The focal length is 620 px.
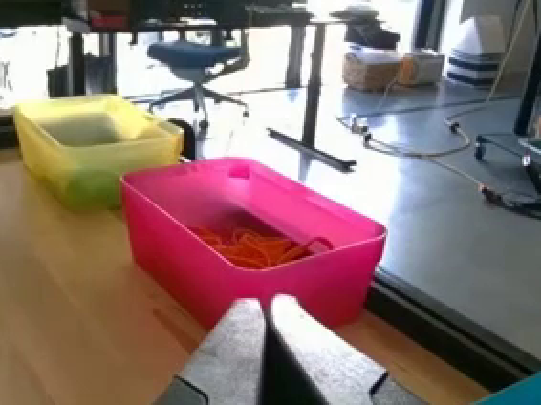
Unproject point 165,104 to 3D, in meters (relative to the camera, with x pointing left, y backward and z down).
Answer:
(0.632, -3.671, -0.584)

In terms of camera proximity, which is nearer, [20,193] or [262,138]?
[20,193]

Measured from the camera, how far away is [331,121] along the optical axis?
13.635 ft

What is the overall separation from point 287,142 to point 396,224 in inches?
44.83

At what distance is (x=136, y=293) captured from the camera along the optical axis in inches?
17.73

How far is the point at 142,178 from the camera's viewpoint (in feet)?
1.629

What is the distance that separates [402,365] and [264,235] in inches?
6.96

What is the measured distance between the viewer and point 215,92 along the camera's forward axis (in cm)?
378.6

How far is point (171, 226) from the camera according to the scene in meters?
0.417

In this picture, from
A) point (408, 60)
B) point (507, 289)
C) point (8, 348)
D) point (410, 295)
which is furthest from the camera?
point (408, 60)

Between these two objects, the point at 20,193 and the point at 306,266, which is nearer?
the point at 306,266

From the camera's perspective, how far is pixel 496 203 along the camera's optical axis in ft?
10.088

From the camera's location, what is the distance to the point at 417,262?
244.4 cm

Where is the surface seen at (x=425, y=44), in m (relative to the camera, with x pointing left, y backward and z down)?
(-1.244, -5.241, -1.283)

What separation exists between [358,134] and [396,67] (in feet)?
3.677

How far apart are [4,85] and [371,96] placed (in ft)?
8.687

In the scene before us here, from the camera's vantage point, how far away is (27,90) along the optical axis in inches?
131.19

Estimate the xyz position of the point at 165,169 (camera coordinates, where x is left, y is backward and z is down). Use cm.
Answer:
(8.8, -50.9, -2.7)

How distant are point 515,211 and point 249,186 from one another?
2.716m

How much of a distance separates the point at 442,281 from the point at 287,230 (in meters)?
1.919

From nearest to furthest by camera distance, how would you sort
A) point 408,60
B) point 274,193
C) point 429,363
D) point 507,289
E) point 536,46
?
1. point 429,363
2. point 274,193
3. point 507,289
4. point 536,46
5. point 408,60

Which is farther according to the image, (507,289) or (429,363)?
(507,289)

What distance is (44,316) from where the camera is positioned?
41.2 centimetres
